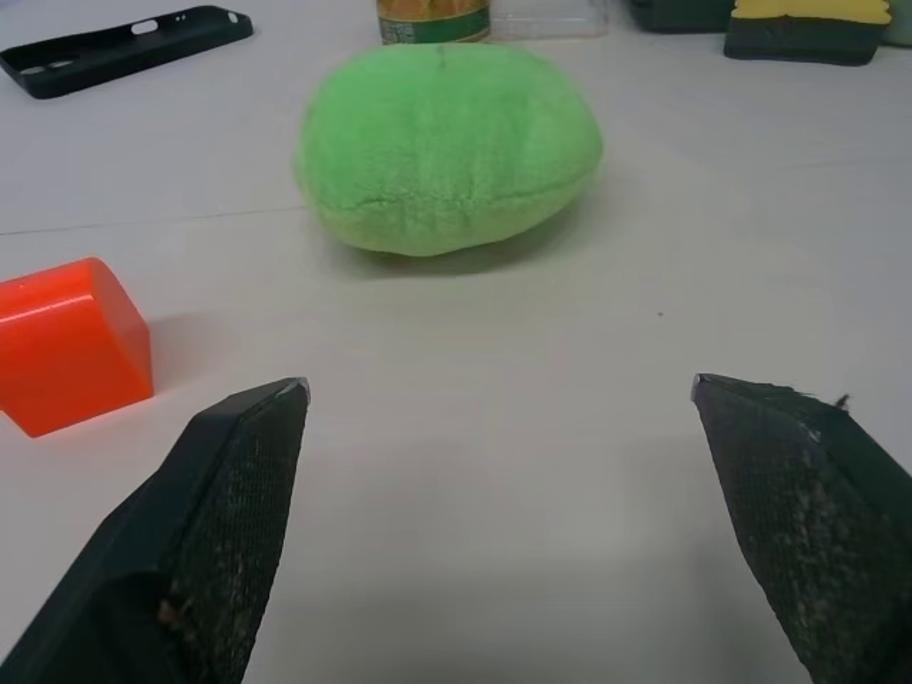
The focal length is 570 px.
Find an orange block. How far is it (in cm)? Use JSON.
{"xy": [69, 345], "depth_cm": 13.4}
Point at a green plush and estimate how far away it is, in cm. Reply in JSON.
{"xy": [446, 147], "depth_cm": 15.1}
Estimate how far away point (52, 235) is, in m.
0.214
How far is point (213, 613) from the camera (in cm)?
6.3
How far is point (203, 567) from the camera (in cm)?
6.2
